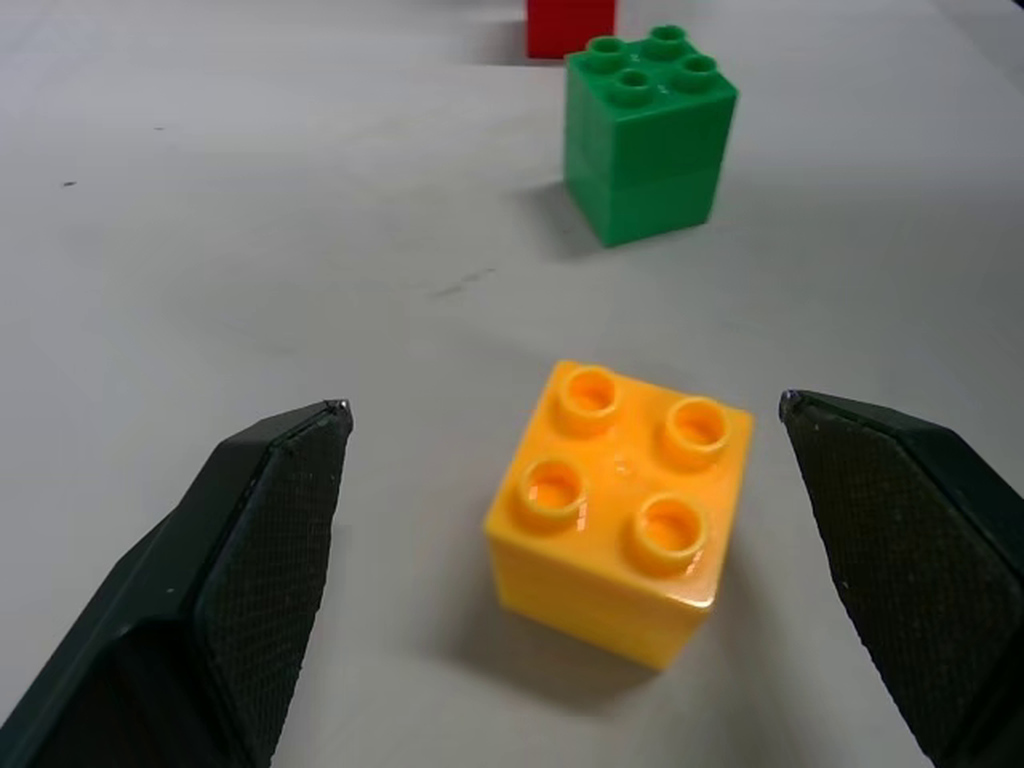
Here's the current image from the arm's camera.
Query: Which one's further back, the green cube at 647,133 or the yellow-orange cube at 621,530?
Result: The green cube
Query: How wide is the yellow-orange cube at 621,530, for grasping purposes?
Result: 32 millimeters
